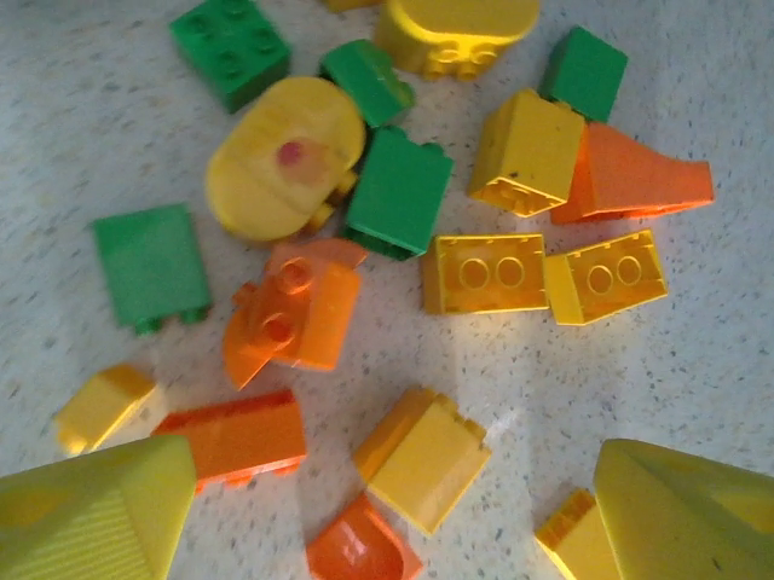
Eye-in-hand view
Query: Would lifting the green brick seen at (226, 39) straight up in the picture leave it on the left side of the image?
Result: yes
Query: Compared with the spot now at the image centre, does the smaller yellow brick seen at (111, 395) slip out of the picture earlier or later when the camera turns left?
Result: later
